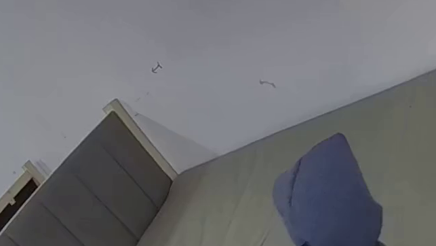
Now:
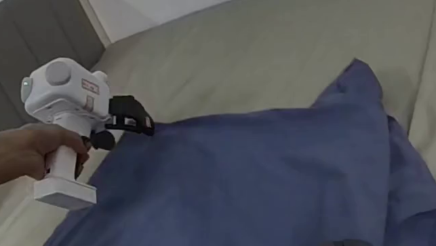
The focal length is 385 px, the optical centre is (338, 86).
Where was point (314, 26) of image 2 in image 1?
[371, 177]
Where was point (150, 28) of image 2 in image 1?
[211, 159]
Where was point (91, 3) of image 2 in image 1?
[149, 139]
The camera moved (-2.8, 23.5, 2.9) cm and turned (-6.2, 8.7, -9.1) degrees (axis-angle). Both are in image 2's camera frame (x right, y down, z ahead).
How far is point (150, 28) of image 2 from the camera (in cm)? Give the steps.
Match in image 1: (211, 159)
Lens distortion: too large to triangulate
Depth by eye ≈ 123.8 cm
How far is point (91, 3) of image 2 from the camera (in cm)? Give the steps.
Match in image 1: (149, 139)
Lens distortion: too large to triangulate
Depth by eye ≈ 122.6 cm
